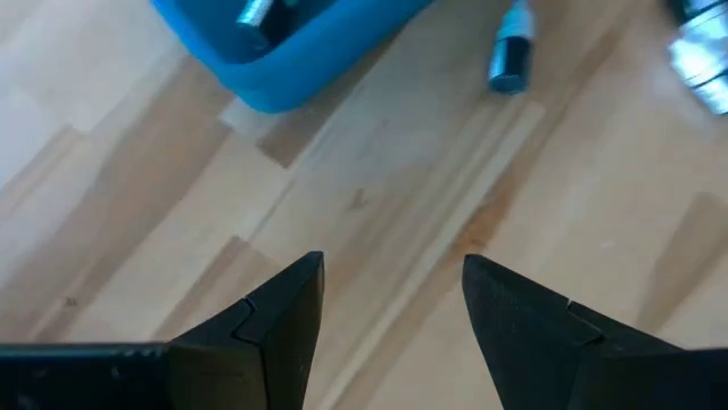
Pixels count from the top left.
Question: Before grasping the dark food coloring bottle at x=509, y=73, what lateral and vertical alignment move is needed?
Answer: Right: 2.4 in, up: 2.2 in.

Question: how far in front of the tool tip is the dark food coloring bottle at x=509, y=73, along the approach
Answer: 3.9 in.

